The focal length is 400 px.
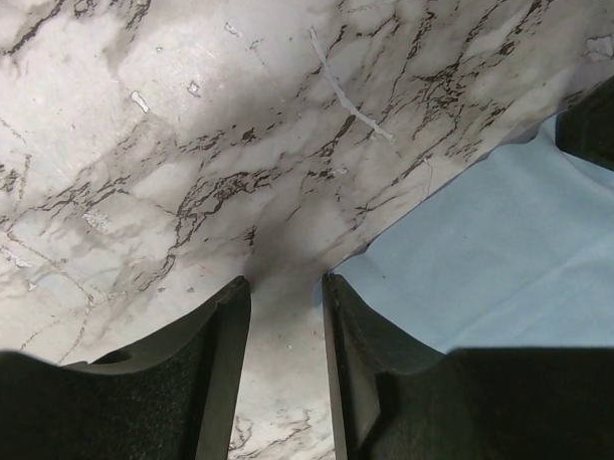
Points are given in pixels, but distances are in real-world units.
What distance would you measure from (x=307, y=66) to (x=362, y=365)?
9.2 cm

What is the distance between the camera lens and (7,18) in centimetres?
10.9

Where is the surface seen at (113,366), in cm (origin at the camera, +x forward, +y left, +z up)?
(6.4, 3.2, -2.2)

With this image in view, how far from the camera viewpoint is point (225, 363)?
3.91 inches

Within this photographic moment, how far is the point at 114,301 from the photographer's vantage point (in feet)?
0.492

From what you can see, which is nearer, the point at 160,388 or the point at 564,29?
the point at 160,388

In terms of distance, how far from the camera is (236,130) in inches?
5.01

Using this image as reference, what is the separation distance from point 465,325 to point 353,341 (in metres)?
0.106

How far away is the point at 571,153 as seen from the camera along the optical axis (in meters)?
0.130

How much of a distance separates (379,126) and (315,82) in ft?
0.084

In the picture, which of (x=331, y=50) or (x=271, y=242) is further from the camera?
(x=271, y=242)

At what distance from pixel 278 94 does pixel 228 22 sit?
0.025m

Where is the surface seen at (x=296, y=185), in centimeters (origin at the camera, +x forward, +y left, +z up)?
(13.7, 0.3, 1.5)

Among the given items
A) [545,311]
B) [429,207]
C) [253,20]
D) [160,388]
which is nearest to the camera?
[160,388]

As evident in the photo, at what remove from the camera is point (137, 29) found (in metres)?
0.113

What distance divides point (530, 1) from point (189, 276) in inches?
5.70

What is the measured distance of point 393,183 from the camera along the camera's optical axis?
140 mm

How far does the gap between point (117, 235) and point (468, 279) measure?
0.446 feet

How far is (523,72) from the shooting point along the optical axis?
128mm

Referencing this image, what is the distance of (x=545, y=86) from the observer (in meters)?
0.130

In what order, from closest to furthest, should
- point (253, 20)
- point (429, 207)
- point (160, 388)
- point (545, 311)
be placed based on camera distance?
point (160, 388) < point (253, 20) < point (429, 207) < point (545, 311)

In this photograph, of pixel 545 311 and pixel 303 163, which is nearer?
pixel 303 163

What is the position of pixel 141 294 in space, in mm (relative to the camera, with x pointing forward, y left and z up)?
(150, 63, -25)
